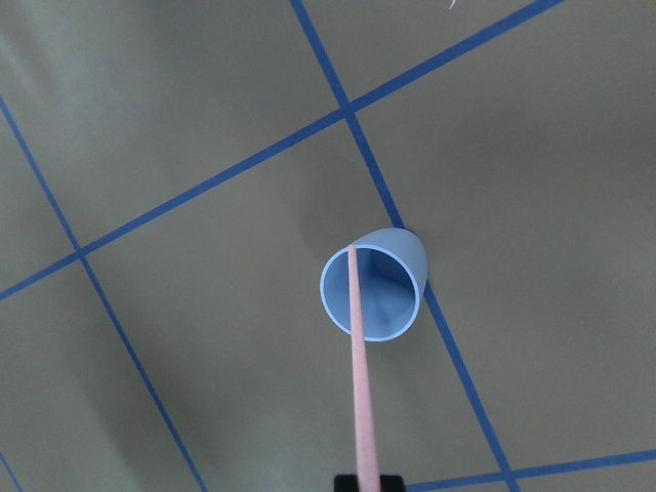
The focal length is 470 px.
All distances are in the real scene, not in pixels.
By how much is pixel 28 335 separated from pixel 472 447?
0.631 meters

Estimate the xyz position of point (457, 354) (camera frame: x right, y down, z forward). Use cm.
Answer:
(12.5, 10.7, 46.1)

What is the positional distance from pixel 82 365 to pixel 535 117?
2.133 ft

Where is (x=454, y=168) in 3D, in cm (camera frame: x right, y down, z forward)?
(11.0, -6.7, 41.6)

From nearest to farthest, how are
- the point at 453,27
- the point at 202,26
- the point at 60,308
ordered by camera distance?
the point at 453,27, the point at 202,26, the point at 60,308

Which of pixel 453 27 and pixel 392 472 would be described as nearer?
pixel 453 27

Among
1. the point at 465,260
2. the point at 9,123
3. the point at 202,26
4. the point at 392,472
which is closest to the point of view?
the point at 465,260

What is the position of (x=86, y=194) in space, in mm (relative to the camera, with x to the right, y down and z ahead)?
(-296, -61, 577)

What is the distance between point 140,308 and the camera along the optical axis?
1.957 feet

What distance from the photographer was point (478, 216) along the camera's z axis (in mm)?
420

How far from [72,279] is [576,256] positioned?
0.596 m

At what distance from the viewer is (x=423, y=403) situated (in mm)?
489

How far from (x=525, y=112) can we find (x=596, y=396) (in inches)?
10.24

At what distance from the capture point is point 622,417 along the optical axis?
42.2cm

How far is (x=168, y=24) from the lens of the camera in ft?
1.560

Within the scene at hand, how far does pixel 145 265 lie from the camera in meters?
0.575

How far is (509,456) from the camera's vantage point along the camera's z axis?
1.547 feet

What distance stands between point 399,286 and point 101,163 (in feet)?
1.227

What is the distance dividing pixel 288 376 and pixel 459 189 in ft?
0.939

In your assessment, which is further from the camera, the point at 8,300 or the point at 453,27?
the point at 8,300

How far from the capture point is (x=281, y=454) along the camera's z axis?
1.900 feet

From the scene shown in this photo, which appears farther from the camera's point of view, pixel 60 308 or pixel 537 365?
pixel 60 308

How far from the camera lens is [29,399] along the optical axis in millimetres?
739
